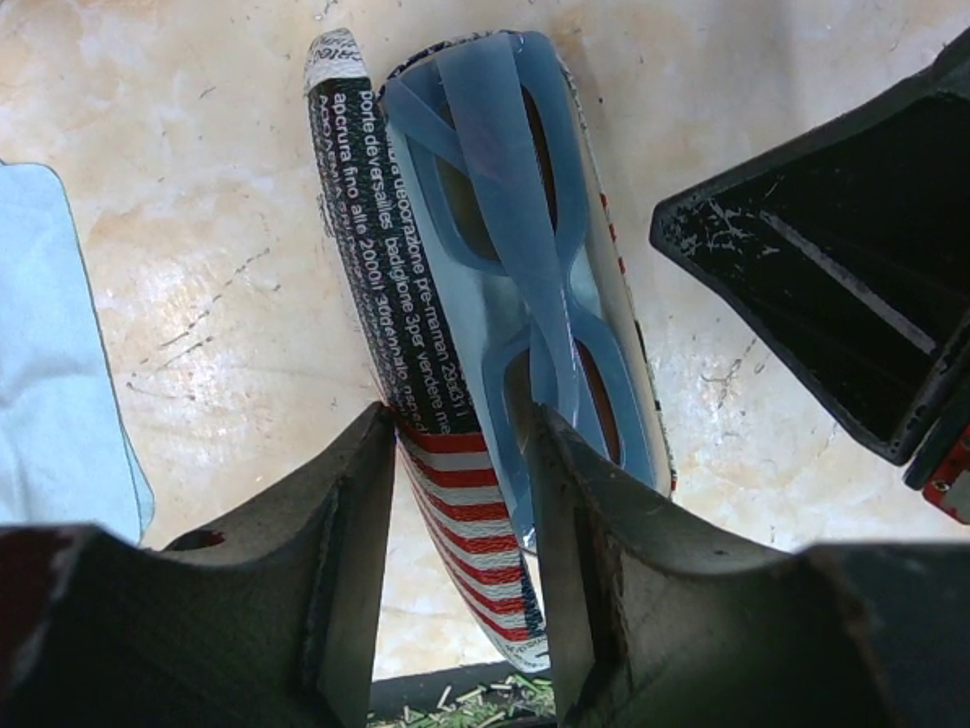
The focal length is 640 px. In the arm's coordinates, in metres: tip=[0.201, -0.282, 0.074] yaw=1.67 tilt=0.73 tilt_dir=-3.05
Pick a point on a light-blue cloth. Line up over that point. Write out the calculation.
Light-blue cloth: pixel (12, 355)
Where the gripper would land: (462, 420)
Offset right in the picture ≈ -0.150 m
Offset up in the picture ≈ 0.008 m
Picture right, in the arm's axes = (cos(yaw), sin(yaw)) = (cos(1.67), sin(1.67)) = (-0.099, 0.995)
Picture up, in the arm's axes = (-sin(yaw), cos(yaw)) = (-0.995, -0.099)
Move = offset right · picture right + offset up · picture up = -0.150 · (-0.099, 0.995) + 0.008 · (-0.995, -0.099) = (0.007, -0.150) m
Target = tip + move = (0.201, -0.282) + (0.007, -0.150) = (0.208, -0.432) m
Length of the move = √(0.007² + (-0.150)²) = 0.150 m
Lined up already (within 0.02 m)? 0.150 ≥ 0.02, so no
